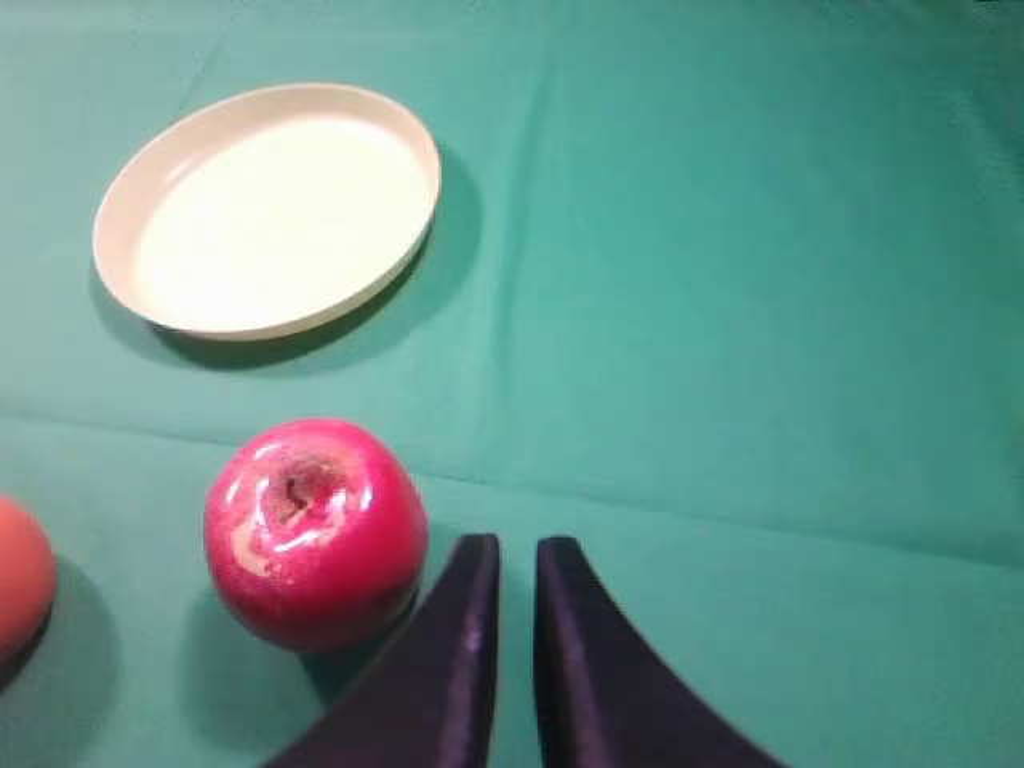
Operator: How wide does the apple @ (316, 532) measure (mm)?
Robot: 72
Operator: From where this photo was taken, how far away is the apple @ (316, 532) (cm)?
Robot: 25.5
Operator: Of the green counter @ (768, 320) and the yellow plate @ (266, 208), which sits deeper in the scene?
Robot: yellow plate
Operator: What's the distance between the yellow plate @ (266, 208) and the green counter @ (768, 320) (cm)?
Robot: 27.6
